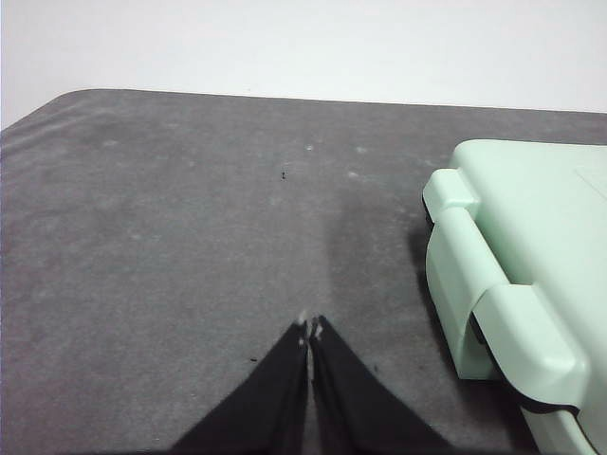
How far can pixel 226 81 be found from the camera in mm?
676

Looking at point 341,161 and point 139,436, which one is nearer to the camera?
point 139,436

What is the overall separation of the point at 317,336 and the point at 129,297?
9.11 inches

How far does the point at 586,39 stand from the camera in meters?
0.655

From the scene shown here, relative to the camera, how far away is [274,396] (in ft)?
0.261

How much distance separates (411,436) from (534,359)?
0.127m

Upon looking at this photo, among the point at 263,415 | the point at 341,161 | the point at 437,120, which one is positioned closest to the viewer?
the point at 263,415

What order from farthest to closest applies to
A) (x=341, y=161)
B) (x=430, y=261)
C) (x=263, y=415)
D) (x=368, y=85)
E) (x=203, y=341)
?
(x=368, y=85), (x=341, y=161), (x=430, y=261), (x=203, y=341), (x=263, y=415)

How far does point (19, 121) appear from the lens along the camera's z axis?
55.4cm

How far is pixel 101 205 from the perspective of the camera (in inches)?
15.46

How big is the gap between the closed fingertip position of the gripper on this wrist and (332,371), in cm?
3.6

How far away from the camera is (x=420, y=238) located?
0.376m

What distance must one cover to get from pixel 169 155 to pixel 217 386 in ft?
1.043

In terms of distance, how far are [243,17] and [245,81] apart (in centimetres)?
9.1

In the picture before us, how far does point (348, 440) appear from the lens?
0.222 ft

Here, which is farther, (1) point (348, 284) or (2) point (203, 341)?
(1) point (348, 284)

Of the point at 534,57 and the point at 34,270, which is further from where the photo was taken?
the point at 534,57

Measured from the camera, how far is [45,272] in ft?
1.027

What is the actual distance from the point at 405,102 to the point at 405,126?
4.53 inches

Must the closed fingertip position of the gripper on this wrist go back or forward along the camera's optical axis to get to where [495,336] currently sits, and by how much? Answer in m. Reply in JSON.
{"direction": "forward", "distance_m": 0.068}

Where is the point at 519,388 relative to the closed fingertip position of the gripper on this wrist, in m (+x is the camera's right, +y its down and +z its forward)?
(0.083, 0.035, 0.052)

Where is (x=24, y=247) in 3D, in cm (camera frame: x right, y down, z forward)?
(-22.3, 1.5, 33.6)

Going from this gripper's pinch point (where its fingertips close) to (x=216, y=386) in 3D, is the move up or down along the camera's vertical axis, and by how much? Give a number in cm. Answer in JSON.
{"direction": "down", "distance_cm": 5.9}

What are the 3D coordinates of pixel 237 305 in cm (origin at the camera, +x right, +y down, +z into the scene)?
(-5.0, 5.3, 29.6)

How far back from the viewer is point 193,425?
22.3 centimetres

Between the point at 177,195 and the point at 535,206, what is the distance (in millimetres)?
306

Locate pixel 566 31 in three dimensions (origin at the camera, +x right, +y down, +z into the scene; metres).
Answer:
(0.385, -0.296, 0.649)
